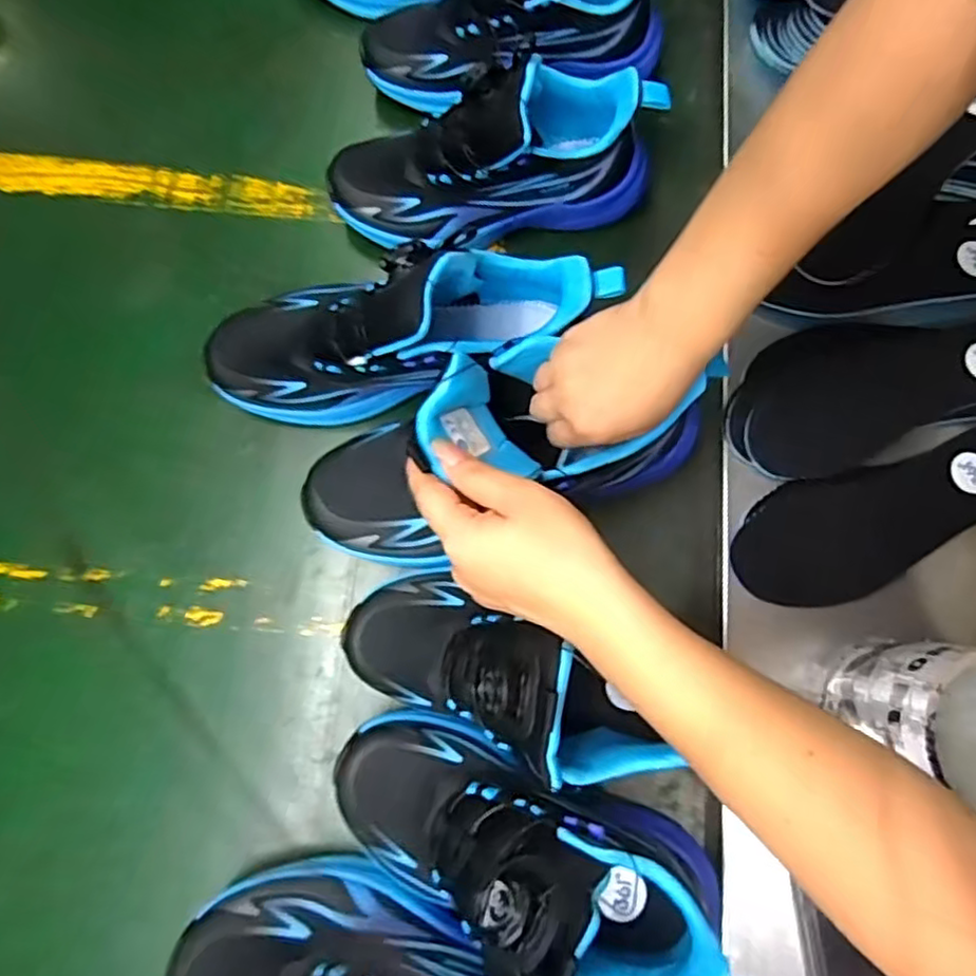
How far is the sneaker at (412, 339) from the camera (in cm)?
42.9
